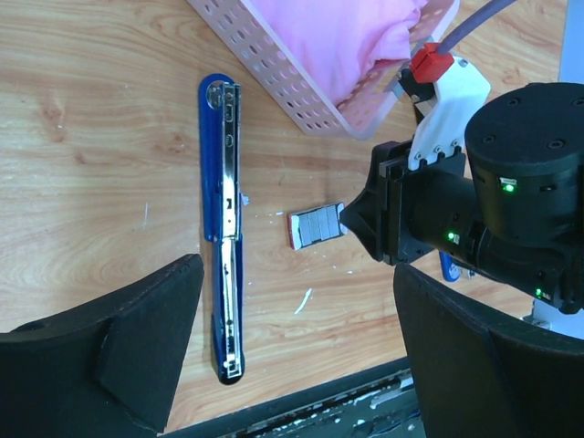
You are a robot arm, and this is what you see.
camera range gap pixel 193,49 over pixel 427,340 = 20.5 cm
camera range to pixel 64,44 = 26.4 cm
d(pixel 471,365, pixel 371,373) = 45.4 cm
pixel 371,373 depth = 49.4 cm
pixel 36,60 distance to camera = 25.7 cm
